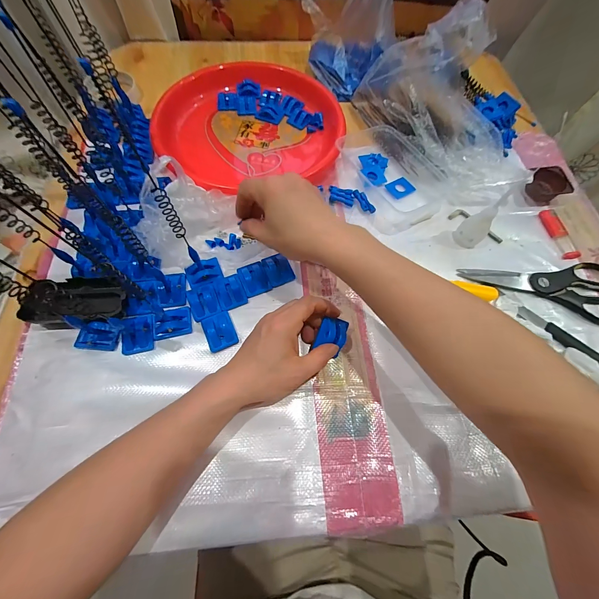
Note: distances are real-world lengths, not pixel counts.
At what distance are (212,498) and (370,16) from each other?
0.722 metres

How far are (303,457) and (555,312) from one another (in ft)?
1.202

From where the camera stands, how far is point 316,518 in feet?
0.858

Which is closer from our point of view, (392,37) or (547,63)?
(392,37)

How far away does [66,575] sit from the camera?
0.665ft

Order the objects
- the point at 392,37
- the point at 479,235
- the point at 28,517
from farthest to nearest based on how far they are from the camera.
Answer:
the point at 392,37, the point at 479,235, the point at 28,517

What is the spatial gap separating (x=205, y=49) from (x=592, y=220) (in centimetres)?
77.9

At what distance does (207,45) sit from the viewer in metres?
0.575

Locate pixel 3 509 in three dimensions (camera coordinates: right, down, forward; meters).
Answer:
(-0.275, 0.195, 0.255)

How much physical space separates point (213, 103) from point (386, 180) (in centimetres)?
33.2

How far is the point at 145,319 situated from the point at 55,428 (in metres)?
0.133

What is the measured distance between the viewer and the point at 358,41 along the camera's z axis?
49.3cm

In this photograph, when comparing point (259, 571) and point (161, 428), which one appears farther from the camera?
point (259, 571)

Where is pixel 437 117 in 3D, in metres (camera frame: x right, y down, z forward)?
(0.238, -0.312, 0.472)

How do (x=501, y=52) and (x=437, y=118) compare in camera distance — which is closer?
(x=437, y=118)

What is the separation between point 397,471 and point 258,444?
14.4cm

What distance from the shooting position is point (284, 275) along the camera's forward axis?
35.8 centimetres

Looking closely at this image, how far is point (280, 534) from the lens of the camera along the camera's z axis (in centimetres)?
25.8

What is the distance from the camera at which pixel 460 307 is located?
0.663ft

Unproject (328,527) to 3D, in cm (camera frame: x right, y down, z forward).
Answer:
(2.8, 21.6, 26.0)

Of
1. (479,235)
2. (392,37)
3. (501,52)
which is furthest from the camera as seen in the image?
(501,52)

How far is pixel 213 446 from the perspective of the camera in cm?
28.4

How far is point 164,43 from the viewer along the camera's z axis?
57.6cm
